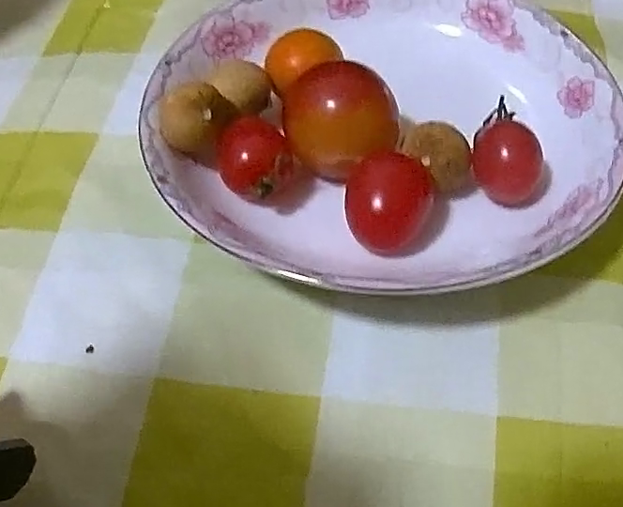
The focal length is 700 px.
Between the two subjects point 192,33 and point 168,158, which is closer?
point 168,158

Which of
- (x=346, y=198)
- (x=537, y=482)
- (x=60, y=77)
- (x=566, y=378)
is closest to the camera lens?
(x=537, y=482)

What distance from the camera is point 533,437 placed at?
208mm

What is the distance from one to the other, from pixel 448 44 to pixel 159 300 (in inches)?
6.81

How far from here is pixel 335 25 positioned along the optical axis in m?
0.31

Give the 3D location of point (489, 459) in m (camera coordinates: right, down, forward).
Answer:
(0.056, 0.062, 0.205)

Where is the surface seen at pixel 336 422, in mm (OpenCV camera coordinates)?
(8, 53, 216)

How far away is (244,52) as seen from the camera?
11.88 inches

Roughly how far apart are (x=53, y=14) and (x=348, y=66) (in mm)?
205

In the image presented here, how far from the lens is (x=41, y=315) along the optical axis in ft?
0.80

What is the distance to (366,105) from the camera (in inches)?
9.45

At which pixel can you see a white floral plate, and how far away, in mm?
(493, 238), 242 mm

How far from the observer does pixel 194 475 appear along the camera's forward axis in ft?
0.68

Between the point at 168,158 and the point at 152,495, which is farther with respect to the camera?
the point at 168,158

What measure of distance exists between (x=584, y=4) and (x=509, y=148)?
0.515 ft

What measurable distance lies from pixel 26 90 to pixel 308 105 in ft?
0.53

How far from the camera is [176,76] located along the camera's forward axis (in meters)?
0.28

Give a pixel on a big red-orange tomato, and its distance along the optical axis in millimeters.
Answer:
(340, 117), 240 millimeters

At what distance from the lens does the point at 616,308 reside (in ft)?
0.77
